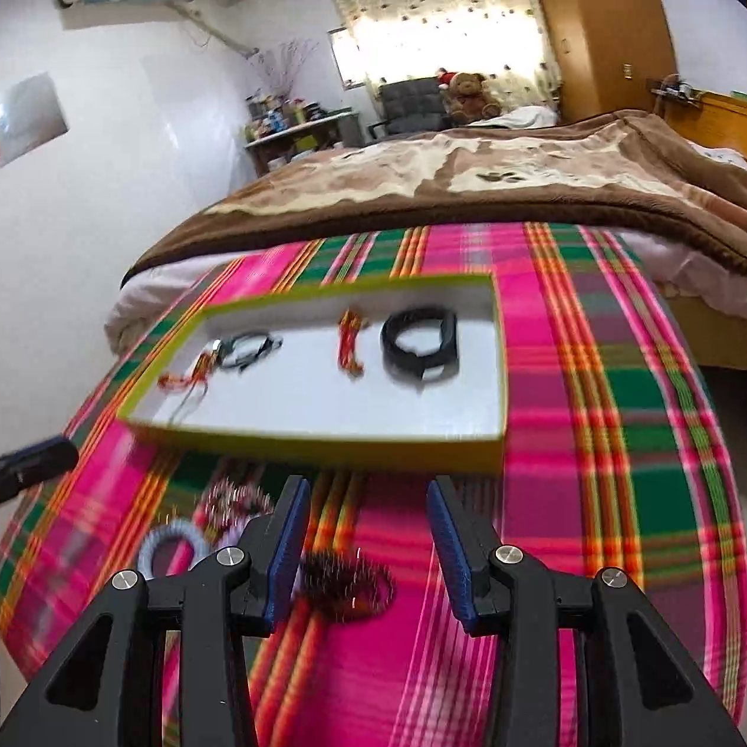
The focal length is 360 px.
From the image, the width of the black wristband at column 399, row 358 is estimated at 49mm.
